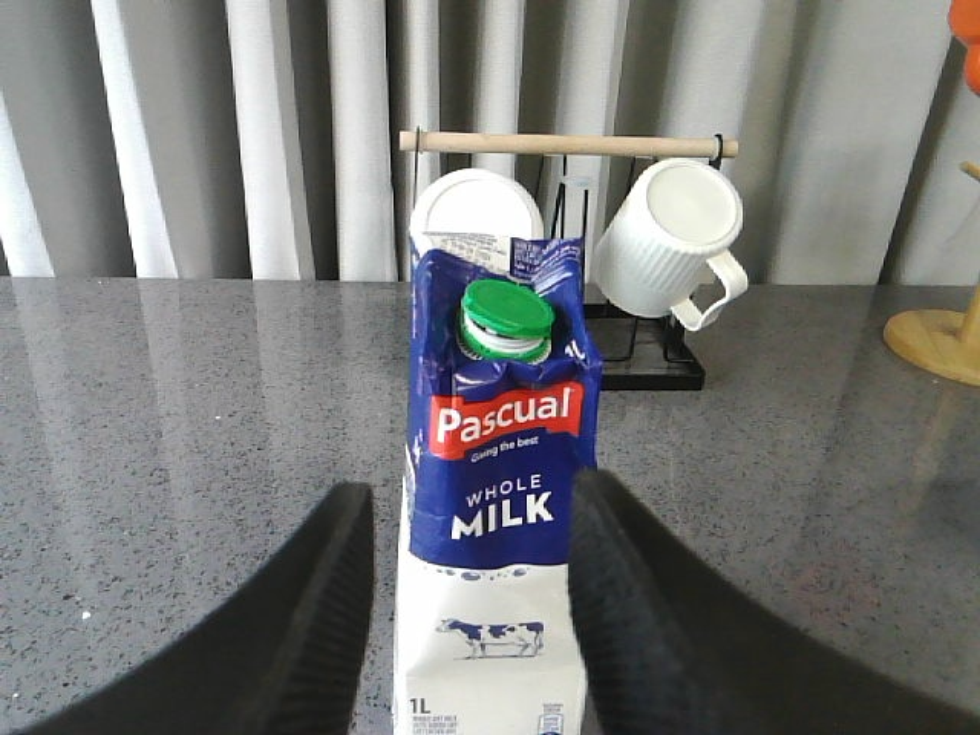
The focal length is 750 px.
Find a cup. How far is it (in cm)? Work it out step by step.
Position in the image: (679, 218)
Endpoints: (641, 315), (726, 178)
Apparent size = sqrt((726 - 641)^2 + (315 - 178)^2) = 161 px
Actual size ≈ 11.6 cm
Distance = focal length * actual size / apparent size = 750 * 11.6 / 161 = 54.0 cm
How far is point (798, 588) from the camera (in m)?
0.398
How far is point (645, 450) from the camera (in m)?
0.500
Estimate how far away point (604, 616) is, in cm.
9.6
